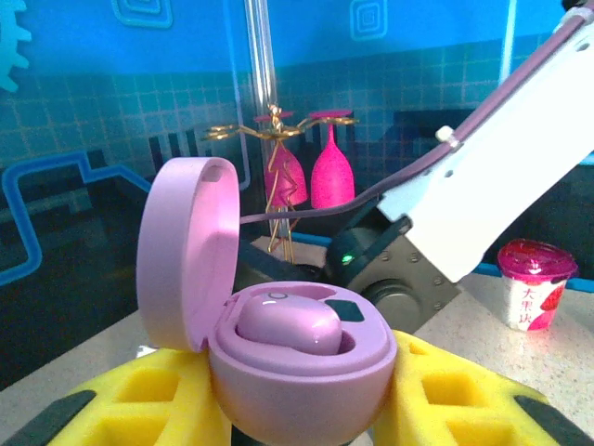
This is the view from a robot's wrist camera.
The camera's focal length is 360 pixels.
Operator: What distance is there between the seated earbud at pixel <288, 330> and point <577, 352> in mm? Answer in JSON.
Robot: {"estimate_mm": 563}
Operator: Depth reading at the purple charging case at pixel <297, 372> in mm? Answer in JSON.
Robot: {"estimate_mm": 59}
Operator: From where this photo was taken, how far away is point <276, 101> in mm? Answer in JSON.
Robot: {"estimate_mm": 869}
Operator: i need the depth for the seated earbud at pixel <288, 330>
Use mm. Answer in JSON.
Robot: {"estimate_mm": 66}
